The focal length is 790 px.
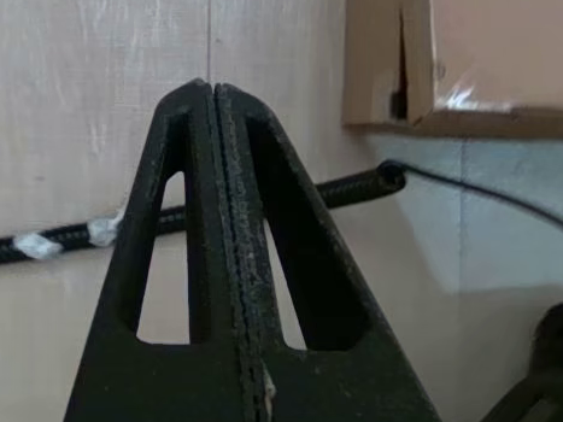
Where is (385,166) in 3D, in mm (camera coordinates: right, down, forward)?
(67, -31, 557)

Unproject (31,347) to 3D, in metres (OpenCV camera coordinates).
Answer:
(-0.197, 0.108, 0.600)

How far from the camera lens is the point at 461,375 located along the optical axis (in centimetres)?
66.6

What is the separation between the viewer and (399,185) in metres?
0.56

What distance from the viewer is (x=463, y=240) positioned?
660 mm

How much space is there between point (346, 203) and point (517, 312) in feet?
0.59

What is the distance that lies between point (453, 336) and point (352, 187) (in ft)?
0.55

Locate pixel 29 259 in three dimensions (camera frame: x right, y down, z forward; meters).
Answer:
(-0.197, 0.039, 0.590)

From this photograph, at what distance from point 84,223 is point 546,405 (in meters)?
0.33

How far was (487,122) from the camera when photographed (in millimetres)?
505

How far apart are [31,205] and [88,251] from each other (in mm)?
57

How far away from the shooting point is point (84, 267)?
23.78 inches

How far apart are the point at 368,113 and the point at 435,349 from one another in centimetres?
20.6

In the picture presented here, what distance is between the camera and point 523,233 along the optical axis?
66.8 centimetres

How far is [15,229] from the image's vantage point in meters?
0.59

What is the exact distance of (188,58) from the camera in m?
0.61

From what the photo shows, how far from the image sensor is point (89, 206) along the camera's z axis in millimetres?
603

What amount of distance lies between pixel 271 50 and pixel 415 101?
0.18 m
